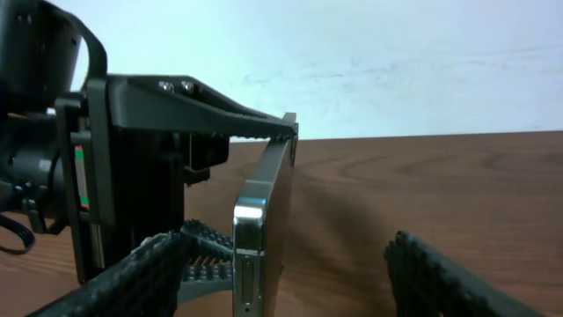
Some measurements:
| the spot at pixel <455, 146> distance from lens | 51.9 cm |
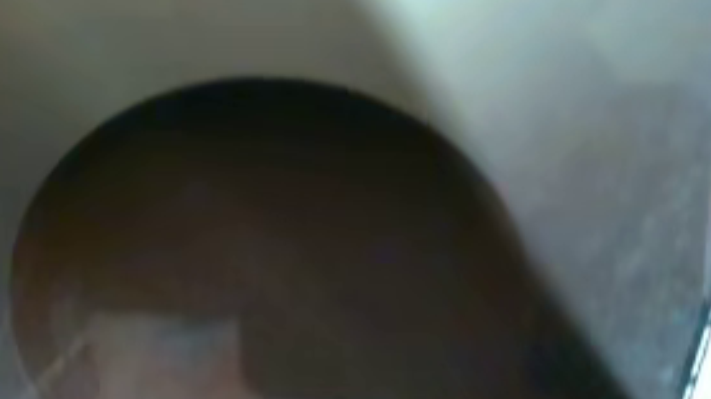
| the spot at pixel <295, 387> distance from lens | 8.0 cm |
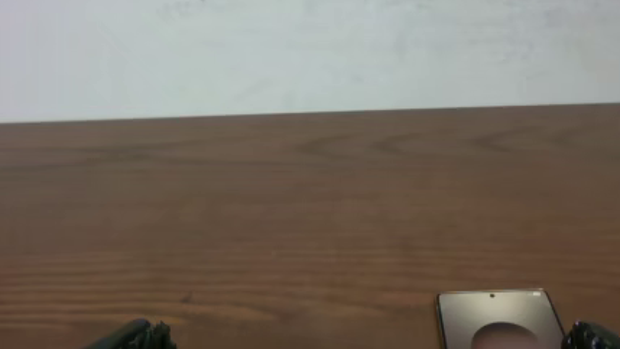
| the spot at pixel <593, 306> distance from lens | 30.2 cm |
